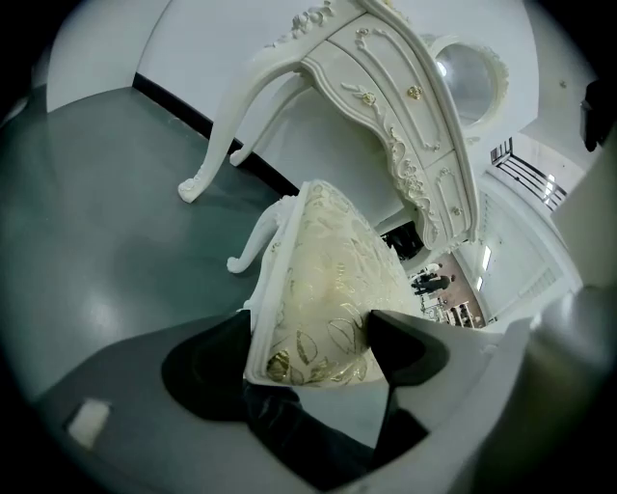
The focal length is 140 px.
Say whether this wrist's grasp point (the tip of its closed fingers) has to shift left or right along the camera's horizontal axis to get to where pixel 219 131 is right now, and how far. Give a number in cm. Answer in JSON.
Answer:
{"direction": "left", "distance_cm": 24.3}

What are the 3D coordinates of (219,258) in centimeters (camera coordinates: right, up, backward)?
(-30.4, -4.3, -43.4)

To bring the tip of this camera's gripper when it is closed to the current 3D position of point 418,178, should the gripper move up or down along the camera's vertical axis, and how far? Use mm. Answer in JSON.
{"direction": "up", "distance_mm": 244}

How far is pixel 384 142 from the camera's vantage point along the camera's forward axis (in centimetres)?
28.9

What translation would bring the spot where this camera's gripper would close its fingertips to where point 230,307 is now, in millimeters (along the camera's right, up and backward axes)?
(-252, -136, -280)

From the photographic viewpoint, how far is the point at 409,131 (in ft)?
0.838

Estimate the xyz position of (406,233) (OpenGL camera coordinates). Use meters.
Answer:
(0.854, 0.100, -1.166)

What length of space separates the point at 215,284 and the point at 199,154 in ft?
1.989

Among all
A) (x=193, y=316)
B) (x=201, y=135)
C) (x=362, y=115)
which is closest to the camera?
(x=362, y=115)

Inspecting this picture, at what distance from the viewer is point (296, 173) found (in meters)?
0.756

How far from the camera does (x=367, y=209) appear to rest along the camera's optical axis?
2.964ft

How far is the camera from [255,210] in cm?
64.8

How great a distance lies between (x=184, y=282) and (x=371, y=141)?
0.898 meters

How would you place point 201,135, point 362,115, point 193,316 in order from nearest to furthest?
point 362,115
point 193,316
point 201,135

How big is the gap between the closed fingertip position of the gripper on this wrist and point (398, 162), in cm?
40.5

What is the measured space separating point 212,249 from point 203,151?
1.717 ft

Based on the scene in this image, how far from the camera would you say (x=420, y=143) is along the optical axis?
0.891ft

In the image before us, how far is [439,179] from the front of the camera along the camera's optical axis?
1.093 feet

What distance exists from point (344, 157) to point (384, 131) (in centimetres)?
45.5

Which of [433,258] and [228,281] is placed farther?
[433,258]

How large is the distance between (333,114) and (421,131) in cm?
45.3

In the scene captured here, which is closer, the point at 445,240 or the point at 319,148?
the point at 445,240

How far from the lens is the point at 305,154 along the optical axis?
680 mm

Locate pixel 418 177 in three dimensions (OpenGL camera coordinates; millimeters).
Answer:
(308, 195, -336)

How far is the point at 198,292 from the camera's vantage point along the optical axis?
33.9 cm

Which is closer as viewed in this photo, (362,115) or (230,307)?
(362,115)

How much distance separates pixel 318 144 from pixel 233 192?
0.471 m
